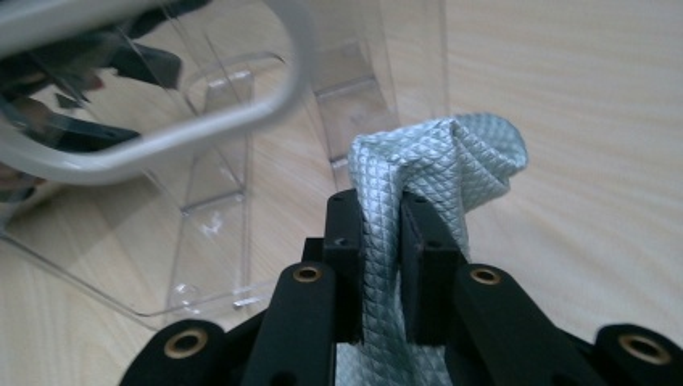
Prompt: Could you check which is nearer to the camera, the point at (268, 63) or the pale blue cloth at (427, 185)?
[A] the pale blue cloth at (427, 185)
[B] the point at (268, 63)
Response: [A] the pale blue cloth at (427, 185)

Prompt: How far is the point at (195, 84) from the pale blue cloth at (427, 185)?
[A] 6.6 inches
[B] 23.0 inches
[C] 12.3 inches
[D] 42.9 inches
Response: [C] 12.3 inches

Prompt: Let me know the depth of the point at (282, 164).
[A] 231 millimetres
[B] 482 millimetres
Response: [A] 231 millimetres

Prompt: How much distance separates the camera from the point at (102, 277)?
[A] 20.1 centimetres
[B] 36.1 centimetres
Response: [A] 20.1 centimetres

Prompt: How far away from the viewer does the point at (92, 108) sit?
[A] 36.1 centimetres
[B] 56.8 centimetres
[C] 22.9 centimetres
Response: [A] 36.1 centimetres

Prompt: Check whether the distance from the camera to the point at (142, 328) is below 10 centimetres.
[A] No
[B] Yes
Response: [A] No

